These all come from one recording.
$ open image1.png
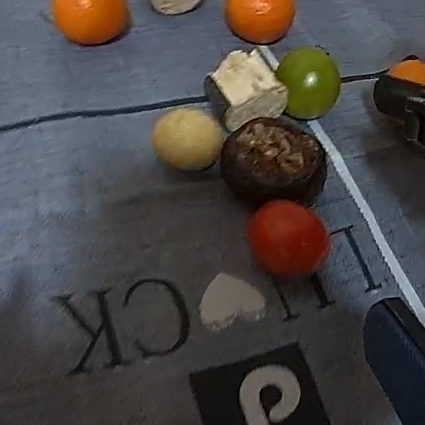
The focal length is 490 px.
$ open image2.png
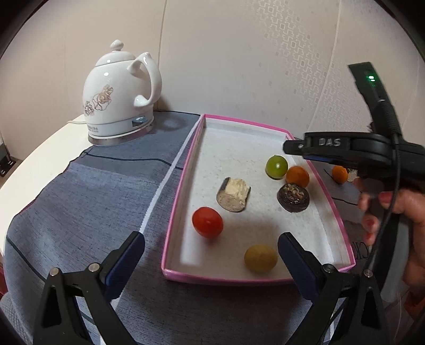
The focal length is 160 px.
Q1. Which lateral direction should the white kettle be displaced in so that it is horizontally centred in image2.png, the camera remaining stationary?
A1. right

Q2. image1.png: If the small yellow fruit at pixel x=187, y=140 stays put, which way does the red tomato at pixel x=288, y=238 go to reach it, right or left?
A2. left

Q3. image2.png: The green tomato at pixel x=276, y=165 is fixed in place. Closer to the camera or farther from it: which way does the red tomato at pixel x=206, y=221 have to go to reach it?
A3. farther

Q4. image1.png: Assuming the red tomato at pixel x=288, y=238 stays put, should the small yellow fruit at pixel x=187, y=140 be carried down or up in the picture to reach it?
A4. down

